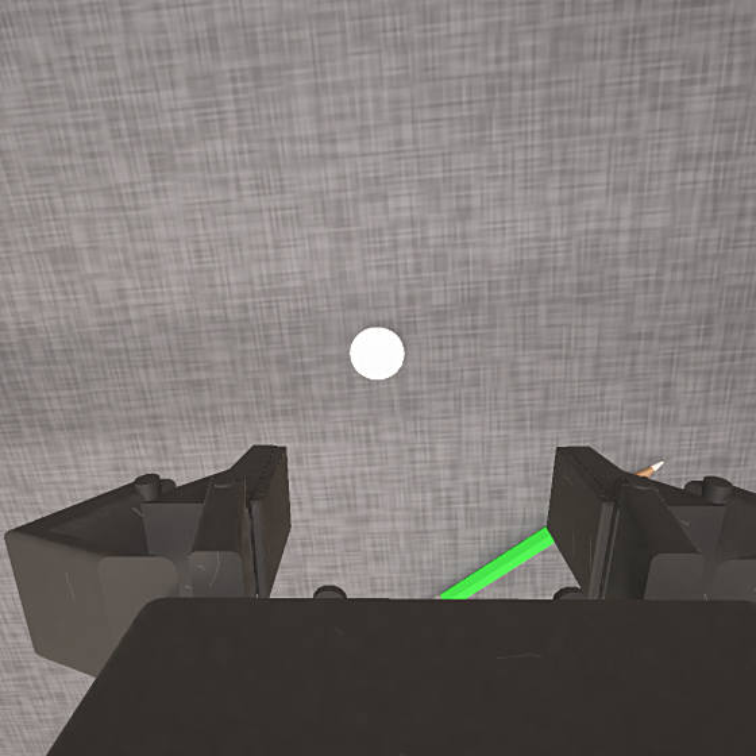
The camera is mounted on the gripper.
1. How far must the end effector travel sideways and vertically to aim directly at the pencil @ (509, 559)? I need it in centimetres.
right by 5.5 cm / down by 9.5 cm
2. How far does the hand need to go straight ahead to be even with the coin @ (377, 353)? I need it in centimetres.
10.1 cm
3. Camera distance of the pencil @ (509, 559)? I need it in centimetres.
23.2 cm
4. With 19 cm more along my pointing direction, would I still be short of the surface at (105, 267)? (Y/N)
N
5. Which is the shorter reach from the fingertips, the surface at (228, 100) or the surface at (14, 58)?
the surface at (228, 100)
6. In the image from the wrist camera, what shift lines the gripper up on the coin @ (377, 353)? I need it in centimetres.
left by 1.1 cm / up by 1.0 cm
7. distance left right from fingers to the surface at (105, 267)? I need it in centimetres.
left by 13.1 cm
